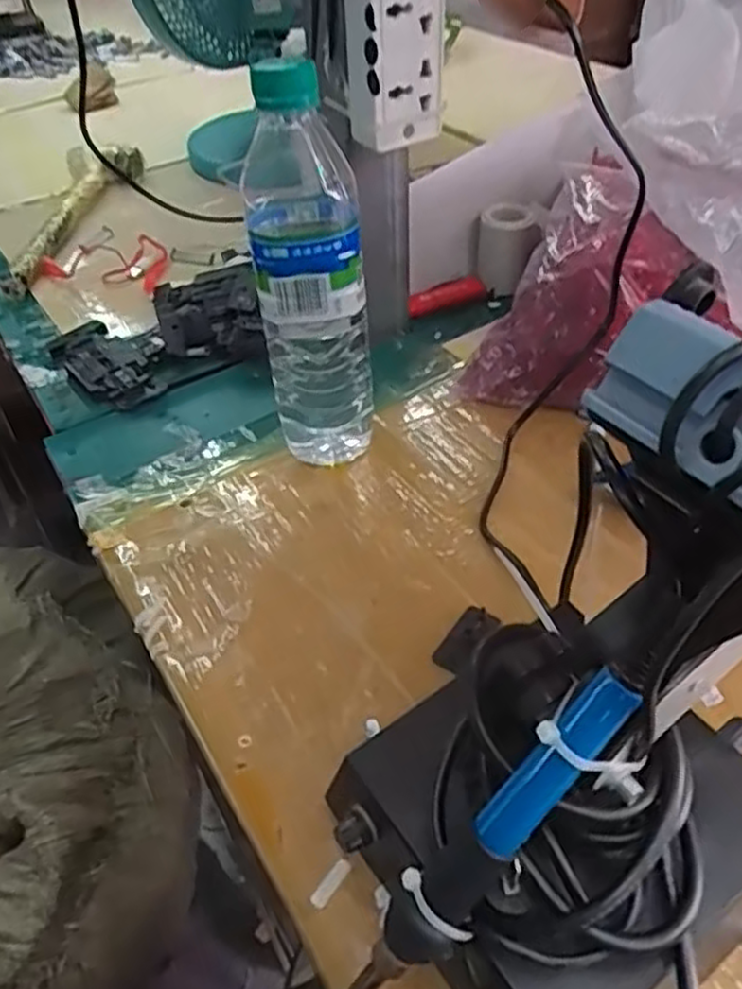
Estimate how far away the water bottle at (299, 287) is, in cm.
42.9
